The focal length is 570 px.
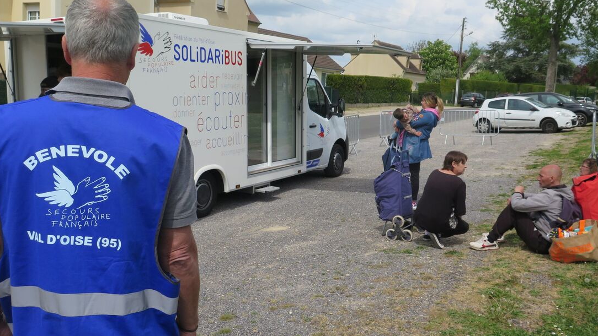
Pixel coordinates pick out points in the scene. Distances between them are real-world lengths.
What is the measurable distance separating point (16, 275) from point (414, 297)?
3874 millimetres

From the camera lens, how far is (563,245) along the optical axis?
5.78 meters

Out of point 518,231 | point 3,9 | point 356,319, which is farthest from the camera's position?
point 3,9

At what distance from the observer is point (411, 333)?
4274mm

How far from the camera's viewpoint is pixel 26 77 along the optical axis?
6975 millimetres

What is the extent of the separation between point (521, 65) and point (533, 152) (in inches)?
2554

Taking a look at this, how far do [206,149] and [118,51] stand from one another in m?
6.29

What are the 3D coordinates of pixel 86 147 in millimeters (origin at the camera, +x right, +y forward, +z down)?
(-584, 1574, -55)

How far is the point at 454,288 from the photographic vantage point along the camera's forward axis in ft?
17.1

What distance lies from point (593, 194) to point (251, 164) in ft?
16.7

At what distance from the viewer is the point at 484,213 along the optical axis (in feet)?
27.0

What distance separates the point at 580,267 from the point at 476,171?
670cm

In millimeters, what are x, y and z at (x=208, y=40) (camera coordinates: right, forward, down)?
(-1237, 7849, -1752)

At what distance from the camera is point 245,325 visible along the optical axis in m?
4.43

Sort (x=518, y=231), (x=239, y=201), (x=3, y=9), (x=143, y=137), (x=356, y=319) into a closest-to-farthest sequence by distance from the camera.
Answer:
1. (x=143, y=137)
2. (x=356, y=319)
3. (x=518, y=231)
4. (x=239, y=201)
5. (x=3, y=9)

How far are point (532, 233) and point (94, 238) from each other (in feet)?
17.9

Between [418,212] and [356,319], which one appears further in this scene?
[418,212]

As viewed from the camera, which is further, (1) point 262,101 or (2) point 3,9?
(2) point 3,9

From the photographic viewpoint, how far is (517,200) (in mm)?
6058

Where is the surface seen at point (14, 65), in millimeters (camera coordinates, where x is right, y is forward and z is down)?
(-3452, 6935, -1246)

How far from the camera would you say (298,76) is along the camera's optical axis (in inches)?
401

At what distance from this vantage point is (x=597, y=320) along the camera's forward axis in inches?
177

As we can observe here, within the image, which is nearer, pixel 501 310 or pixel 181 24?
pixel 501 310
